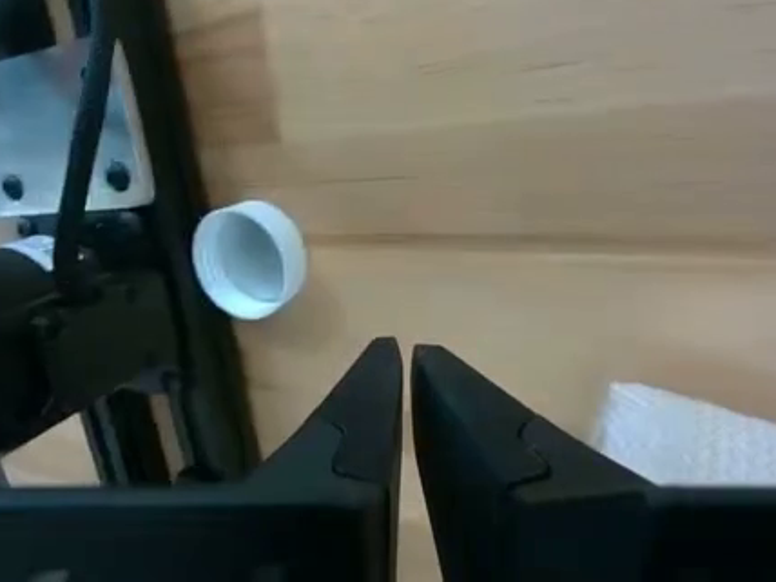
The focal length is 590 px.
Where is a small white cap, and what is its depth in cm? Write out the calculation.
Position in the image: (251, 260)
Edge pixels: (232, 206), (269, 314)
Apparent size = √((269 - 232)² + (314 - 206)²) = 114 px
Real size ≈ 3.6 cm
Depth = focal length × real size / apparent size = 590 × 3.6 / 114 = 18.6 cm
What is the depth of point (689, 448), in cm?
14.8
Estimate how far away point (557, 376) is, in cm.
16.5
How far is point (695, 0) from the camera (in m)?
0.123
